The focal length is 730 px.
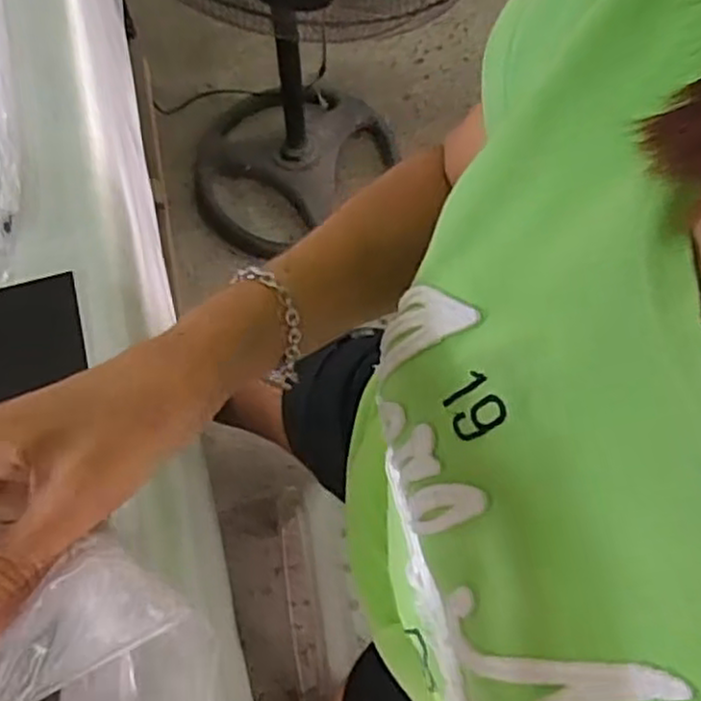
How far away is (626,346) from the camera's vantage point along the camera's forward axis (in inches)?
8.33

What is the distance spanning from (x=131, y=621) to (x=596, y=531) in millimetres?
146

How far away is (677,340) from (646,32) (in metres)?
0.088

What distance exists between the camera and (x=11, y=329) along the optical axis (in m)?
0.447

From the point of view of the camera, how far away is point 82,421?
9.45 inches

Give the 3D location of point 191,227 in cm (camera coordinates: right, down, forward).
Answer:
(-33.6, -26.1, 148.2)

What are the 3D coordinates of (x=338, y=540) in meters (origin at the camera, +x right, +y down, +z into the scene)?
(-0.014, 0.167, 0.667)

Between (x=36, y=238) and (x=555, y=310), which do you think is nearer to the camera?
(x=555, y=310)

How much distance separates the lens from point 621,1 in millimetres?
210

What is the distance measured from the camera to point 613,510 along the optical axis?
22.3 centimetres

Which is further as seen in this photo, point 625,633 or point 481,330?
point 481,330

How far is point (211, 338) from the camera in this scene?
27.1cm

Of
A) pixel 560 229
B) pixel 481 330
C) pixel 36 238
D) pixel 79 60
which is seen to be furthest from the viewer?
pixel 79 60

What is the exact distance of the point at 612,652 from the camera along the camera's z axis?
0.747 ft

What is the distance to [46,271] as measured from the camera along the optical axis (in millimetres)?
437

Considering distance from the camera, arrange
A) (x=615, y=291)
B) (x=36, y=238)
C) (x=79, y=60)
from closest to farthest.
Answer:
(x=615, y=291), (x=36, y=238), (x=79, y=60)

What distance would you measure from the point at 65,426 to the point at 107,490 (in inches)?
1.02

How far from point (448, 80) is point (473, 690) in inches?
60.57

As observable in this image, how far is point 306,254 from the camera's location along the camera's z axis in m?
0.345

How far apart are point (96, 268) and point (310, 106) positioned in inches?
46.96

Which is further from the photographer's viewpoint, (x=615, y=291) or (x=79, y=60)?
(x=79, y=60)

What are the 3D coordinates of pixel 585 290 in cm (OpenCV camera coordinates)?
(6.9, -1.9, 22.5)

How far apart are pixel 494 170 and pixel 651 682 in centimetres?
16.7
